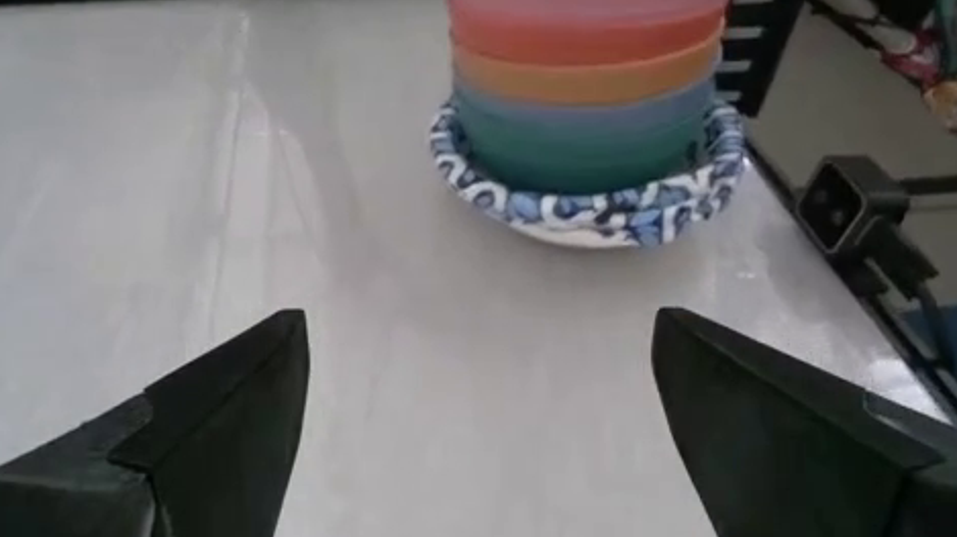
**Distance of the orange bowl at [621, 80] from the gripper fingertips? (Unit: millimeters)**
~253 mm

